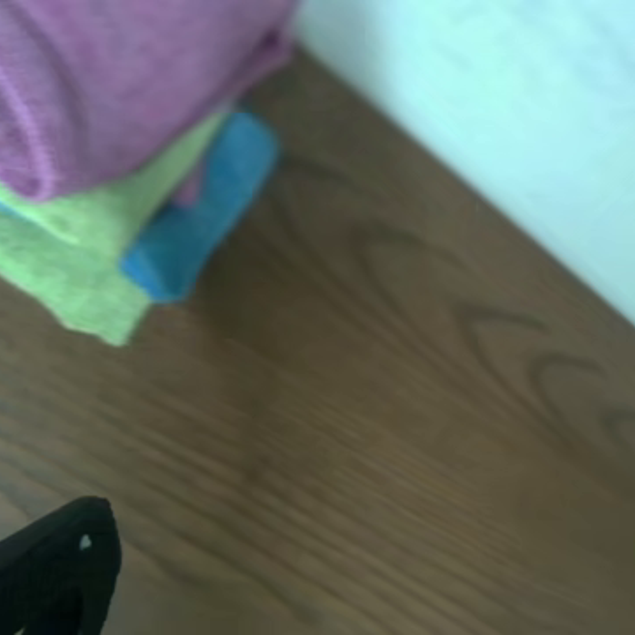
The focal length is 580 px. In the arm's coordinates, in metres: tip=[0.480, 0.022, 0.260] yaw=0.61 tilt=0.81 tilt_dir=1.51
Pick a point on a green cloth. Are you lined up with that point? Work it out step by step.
Green cloth: pixel (76, 283)
Spot straight below the gripper: (101, 436)
Error right in the picture ≈ -0.021 m
Error up in the picture ≈ 0.080 m
Picture right, in the arm's axes = (cos(yaw), sin(yaw)) = (cos(0.61), sin(0.61)) = (0.820, 0.573)
Picture up, in the arm's axes = (-sin(yaw), cos(yaw)) = (-0.573, 0.820)
Move = error right * picture right + error up * picture up = -0.021 * (0.820, 0.573) + 0.080 * (-0.573, 0.820) = (-0.063, 0.054) m
New position = tip + move = (0.480, 0.022) + (-0.063, 0.054) = (0.417, 0.076) m
Length of the move = sqrt((-0.063)^2 + 0.054^2) = 0.083 m
Lined up (within 0.02 m)? 0.083 >= 0.02, so no
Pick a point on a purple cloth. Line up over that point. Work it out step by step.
Purple cloth: pixel (60, 85)
Spot straight below the gripper: (101, 436)
Error right in the picture ≈ -0.042 m
Error up in the picture ≈ 0.138 m
Picture right, in the arm's axes = (cos(yaw), sin(yaw)) = (cos(0.61), sin(0.61)) = (0.820, 0.573)
Picture up, in the arm's axes = (-sin(yaw), cos(yaw)) = (-0.573, 0.820)
Move = error right * picture right + error up * picture up = -0.042 * (0.820, 0.573) + 0.138 * (-0.573, 0.820) = (-0.114, 0.089) m
New position = tip + move = (0.480, 0.022) + (-0.114, 0.089) = (0.366, 0.111) m
Length of the move = sqrt((-0.114)^2 + 0.089^2) = 0.145 m
Lined up before the move (within 0.02 m)? 0.145 >= 0.02, so no
